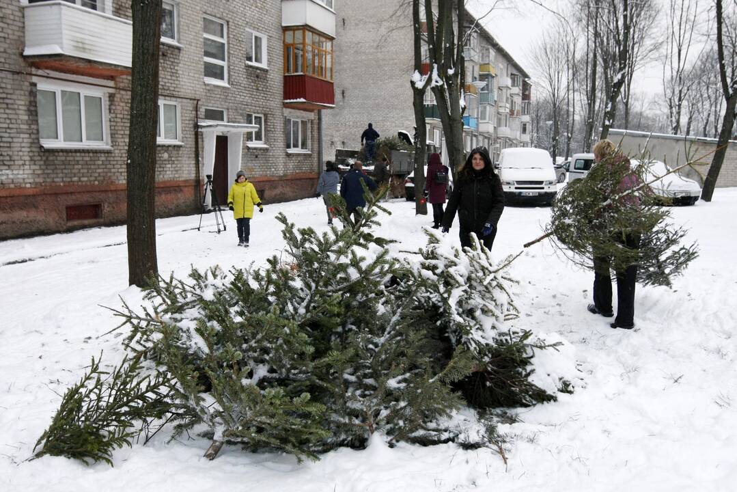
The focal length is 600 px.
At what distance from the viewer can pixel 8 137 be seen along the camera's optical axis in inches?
469

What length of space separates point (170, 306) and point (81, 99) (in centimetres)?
1153

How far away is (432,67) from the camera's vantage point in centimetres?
1481

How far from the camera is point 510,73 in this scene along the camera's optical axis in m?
62.3

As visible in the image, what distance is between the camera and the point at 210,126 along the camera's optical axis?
17.1m

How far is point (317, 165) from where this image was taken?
77.8 feet

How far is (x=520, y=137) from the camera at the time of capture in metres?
67.9

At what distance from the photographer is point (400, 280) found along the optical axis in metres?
4.45

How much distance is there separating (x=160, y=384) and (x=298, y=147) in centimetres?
2001

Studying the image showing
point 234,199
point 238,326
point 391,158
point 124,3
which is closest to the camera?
point 238,326

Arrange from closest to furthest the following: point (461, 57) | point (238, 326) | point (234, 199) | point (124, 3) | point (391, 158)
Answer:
point (238, 326) → point (234, 199) → point (124, 3) → point (461, 57) → point (391, 158)

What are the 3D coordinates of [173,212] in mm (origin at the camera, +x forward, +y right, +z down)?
(16484, -5406, -917)

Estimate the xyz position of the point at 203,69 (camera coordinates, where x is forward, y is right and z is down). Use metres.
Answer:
(17.45, -4.84, -5.17)

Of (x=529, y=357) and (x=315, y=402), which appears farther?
(x=529, y=357)

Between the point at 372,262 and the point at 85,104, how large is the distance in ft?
40.3

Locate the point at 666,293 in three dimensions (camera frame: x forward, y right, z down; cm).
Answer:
(663, 331, 53)

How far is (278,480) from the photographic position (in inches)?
131

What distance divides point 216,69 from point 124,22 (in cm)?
490

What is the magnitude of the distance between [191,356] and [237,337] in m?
0.35

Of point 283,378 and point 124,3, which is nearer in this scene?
point 283,378

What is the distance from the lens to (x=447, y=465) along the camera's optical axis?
350 cm

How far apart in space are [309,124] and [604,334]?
1908 cm
